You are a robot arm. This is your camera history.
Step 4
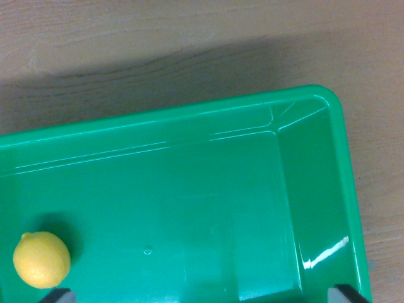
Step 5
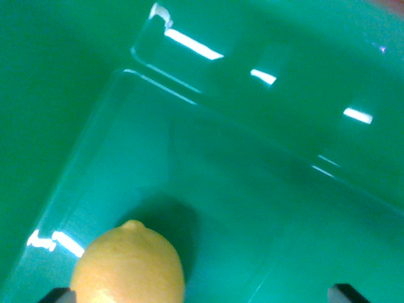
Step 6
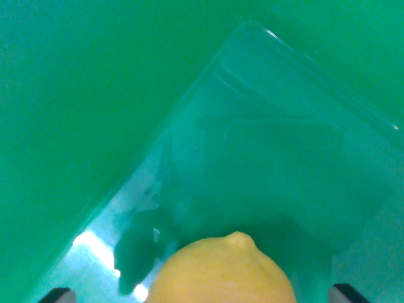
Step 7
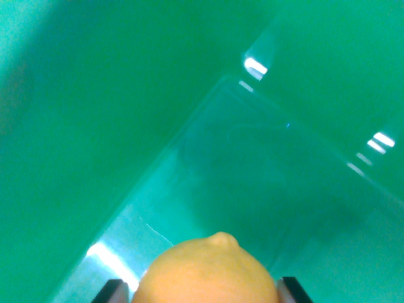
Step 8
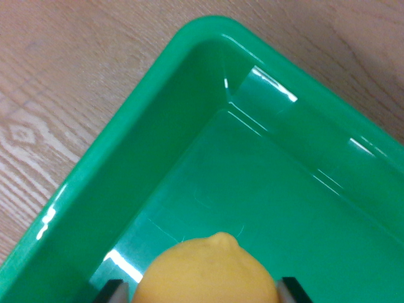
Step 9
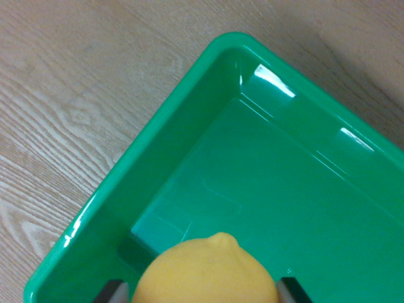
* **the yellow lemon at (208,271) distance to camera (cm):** 12.2
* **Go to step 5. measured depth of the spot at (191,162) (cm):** 21.3
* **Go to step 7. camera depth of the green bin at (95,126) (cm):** 13.1
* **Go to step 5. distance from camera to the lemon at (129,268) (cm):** 16.7
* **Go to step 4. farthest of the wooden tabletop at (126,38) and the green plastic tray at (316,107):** wooden tabletop
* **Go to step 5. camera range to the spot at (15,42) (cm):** 13.8
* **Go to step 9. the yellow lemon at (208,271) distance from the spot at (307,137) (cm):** 31.4
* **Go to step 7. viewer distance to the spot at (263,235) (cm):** 21.2
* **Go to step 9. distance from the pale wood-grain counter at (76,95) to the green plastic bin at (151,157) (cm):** 16.5
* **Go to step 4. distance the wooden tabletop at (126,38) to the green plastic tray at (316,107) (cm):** 23.5
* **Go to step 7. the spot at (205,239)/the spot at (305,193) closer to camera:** spot at (205,239)
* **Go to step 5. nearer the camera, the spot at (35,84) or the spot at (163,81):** spot at (35,84)
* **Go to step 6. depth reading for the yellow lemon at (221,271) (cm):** 12.0
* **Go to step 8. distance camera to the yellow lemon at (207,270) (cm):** 12.2
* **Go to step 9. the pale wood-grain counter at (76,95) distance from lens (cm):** 44.6
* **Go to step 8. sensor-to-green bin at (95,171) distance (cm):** 20.3
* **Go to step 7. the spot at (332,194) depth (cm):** 20.7
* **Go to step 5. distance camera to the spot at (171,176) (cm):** 21.4
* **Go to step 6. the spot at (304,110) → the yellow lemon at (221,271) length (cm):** 7.5
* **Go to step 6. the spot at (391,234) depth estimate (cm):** 15.7
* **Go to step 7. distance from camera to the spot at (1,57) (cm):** 7.9
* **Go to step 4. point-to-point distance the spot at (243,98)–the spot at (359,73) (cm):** 20.3
